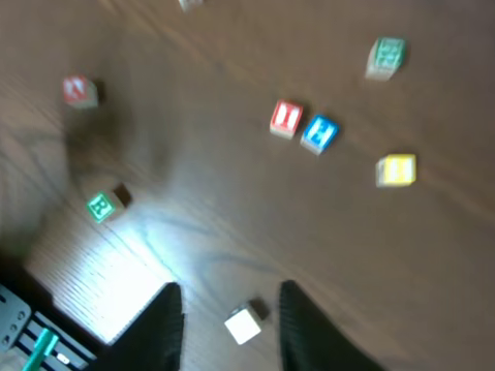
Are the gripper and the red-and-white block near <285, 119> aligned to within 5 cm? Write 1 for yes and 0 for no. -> 0
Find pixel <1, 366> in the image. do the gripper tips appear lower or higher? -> The gripper tips are higher in the image.
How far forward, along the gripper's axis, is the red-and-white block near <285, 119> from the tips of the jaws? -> It's 31.9 cm.
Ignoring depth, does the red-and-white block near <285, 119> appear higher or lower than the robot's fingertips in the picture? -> In the picture, the red-and-white block near <285, 119> appears higher than the robot's fingertips.
